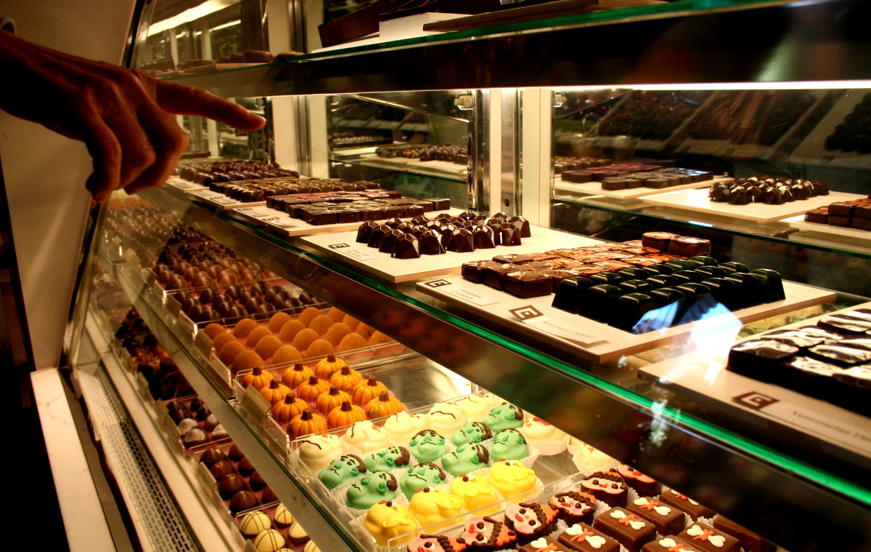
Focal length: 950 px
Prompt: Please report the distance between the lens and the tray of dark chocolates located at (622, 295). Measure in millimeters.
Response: 754 millimeters from the camera.

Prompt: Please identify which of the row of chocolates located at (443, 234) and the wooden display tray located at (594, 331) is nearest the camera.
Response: The wooden display tray sits closer.

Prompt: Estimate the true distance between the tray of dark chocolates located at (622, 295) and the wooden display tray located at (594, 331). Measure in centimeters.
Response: Just about 4.4 centimeters.

